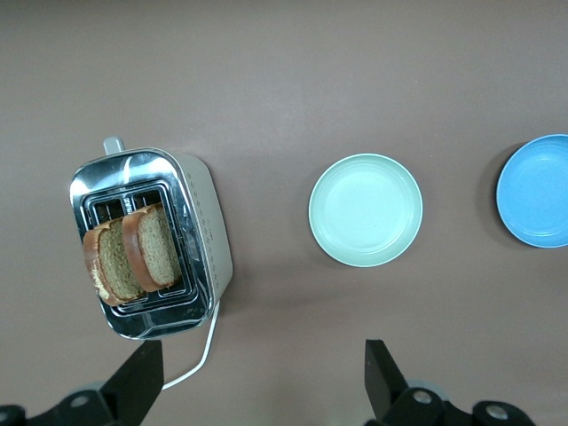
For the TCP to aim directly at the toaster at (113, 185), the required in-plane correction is 0.209 m left and 0.077 m up.
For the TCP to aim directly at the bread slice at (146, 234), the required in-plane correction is 0.160 m left and 0.018 m up.
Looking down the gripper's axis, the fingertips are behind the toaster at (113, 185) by 0.275 m.
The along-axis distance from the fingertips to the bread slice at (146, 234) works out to 0.255 m.
